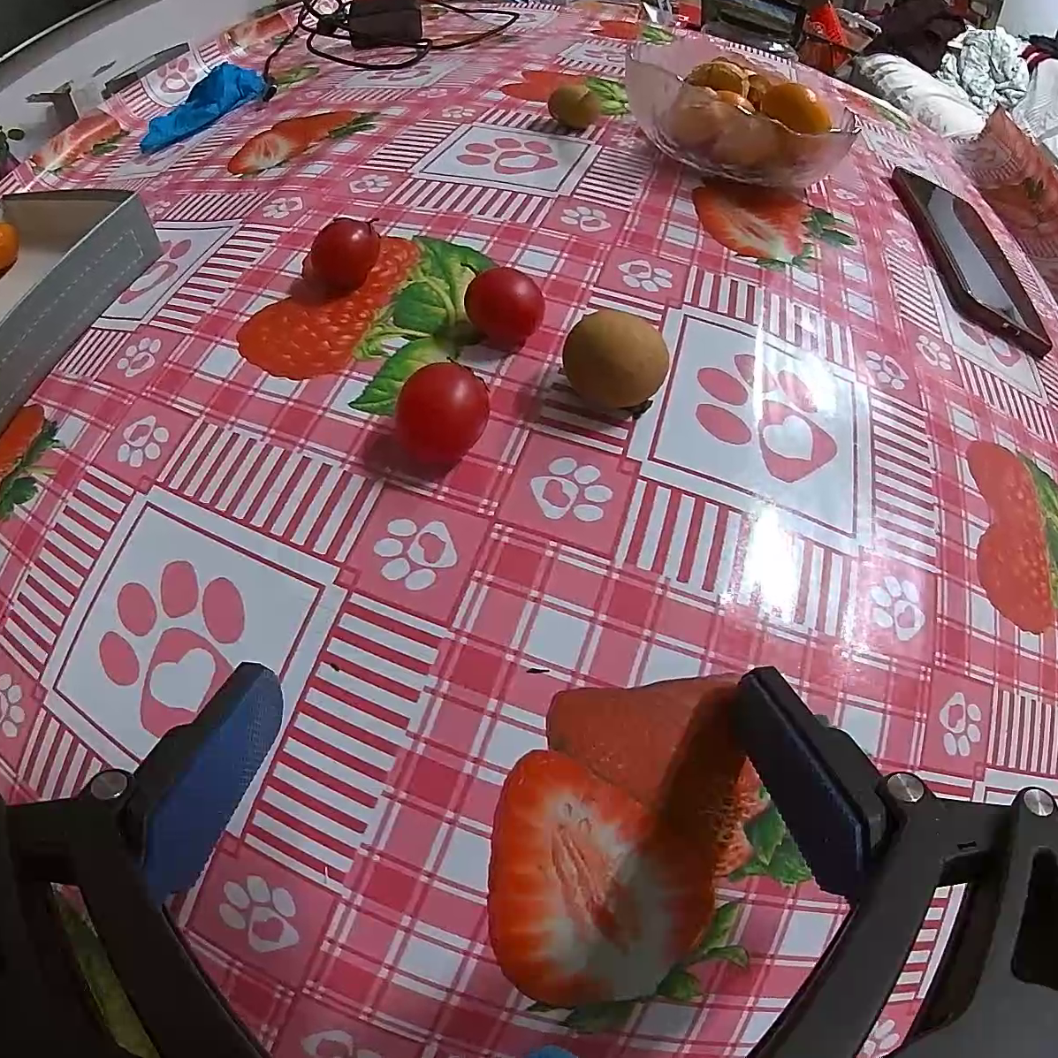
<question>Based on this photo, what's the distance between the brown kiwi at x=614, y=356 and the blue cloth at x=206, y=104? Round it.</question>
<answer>38 centimeters</answer>
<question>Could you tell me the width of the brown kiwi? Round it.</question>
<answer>Best guess: 3 centimeters.</answer>
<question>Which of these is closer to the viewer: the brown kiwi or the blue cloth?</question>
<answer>The nearer one is the brown kiwi.</answer>
